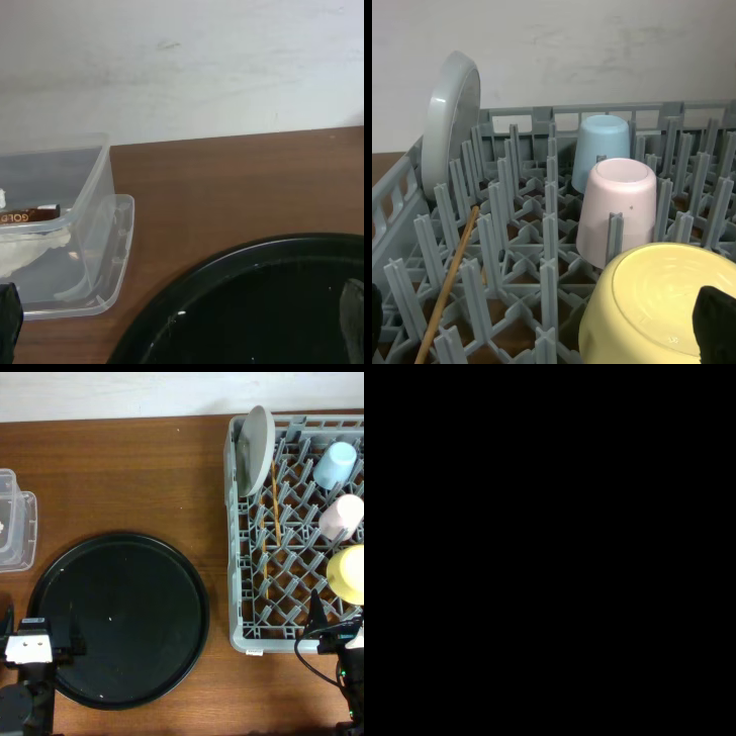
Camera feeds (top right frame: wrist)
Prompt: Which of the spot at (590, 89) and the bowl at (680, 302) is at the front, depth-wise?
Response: The bowl at (680, 302).

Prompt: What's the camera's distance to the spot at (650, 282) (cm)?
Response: That's 19.8 cm.

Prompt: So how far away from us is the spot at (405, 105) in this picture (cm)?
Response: 58.3 cm or so.

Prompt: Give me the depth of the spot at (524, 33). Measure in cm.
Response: It's about 53.9 cm away.

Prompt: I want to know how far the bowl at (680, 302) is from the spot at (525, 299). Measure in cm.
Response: I get 13.6 cm.

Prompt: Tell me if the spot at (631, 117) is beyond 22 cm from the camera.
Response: Yep.

